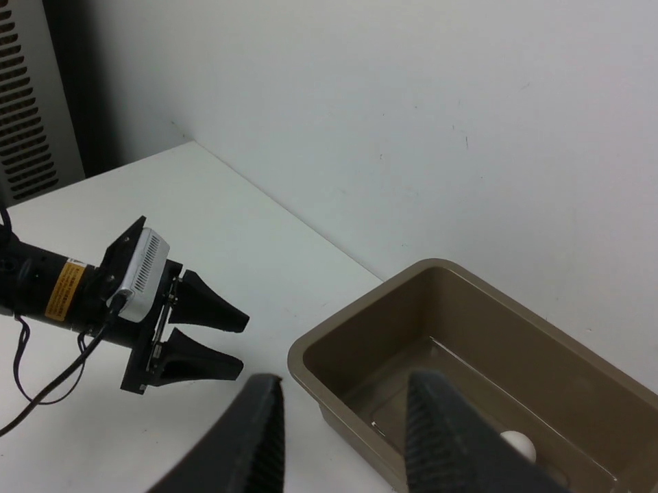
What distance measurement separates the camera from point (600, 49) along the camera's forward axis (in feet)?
1.55

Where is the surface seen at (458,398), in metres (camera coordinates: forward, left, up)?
(0.102, -0.021, -0.025)

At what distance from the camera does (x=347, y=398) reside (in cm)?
64.2

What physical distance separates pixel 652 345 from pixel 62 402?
55.8 cm

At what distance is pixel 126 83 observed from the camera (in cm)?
111.7

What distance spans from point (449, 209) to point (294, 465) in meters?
0.30

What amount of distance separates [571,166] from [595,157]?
24 millimetres

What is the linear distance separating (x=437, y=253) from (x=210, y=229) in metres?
0.32

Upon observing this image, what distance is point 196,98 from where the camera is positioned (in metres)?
0.95

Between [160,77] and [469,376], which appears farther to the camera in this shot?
[160,77]

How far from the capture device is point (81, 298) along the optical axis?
49.4 cm

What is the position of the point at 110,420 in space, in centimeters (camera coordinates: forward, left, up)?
(60.9, 21.4, -17.1)

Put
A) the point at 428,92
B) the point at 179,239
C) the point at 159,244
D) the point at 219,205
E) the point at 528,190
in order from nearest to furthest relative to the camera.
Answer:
the point at 159,244, the point at 528,190, the point at 428,92, the point at 179,239, the point at 219,205

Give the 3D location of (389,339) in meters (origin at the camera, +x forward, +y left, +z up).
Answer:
(0.670, -0.066, -0.100)

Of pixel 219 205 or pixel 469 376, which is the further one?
pixel 219 205

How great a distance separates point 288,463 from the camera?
23.06 inches

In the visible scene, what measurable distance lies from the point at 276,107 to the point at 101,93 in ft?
1.87

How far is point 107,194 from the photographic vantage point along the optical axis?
896 millimetres

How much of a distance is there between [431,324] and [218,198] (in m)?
0.38

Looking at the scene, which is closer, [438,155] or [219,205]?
[438,155]

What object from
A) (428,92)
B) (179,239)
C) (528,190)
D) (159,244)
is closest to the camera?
(159,244)

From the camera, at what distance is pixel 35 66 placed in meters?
1.01

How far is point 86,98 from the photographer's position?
1.29m
